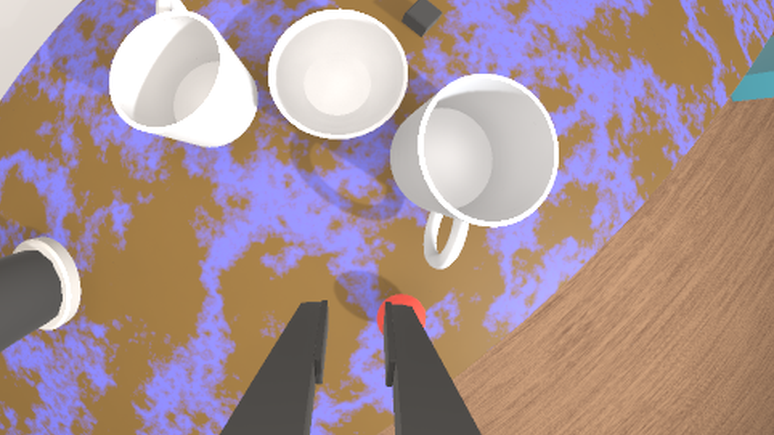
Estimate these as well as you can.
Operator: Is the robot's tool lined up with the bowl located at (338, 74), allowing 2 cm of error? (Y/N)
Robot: N
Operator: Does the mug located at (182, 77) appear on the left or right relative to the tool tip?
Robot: left
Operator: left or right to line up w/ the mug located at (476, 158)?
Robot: right
